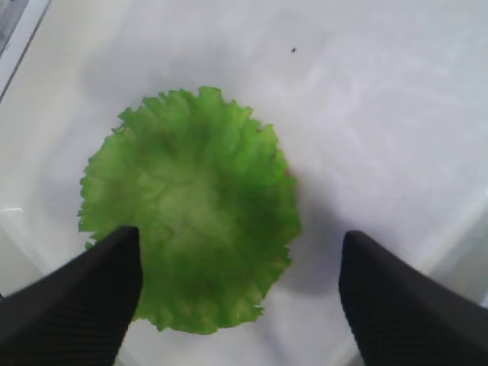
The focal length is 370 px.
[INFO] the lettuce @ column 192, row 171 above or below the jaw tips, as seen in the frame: above
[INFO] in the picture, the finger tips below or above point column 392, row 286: above
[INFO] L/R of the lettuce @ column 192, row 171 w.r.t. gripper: left
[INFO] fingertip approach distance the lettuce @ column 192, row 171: 63 mm
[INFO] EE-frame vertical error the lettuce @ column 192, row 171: 2 mm up
